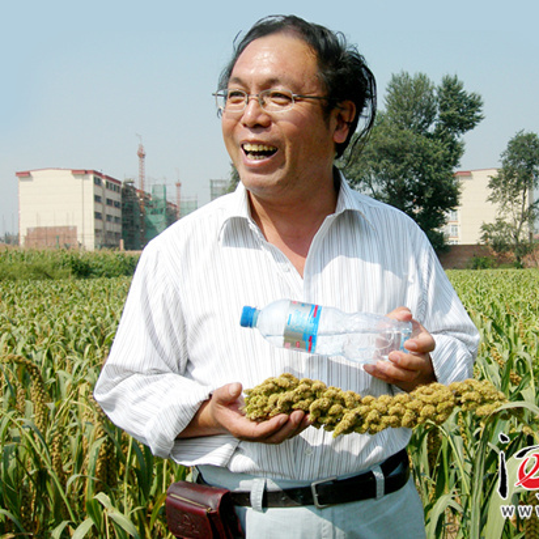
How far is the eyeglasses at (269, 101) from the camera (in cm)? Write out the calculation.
Endpoints: (215, 102), (326, 99)
Physical size ≈ 15.9 cm
Size in pixels = sqrt((326 - 215)^2 + (102 - 99)^2) = 111 px
Focal length ≈ 850 px
Distance from the camera = focal length * physical size / size in pixels = 850 * 15.9 / 111 = 121.8 cm
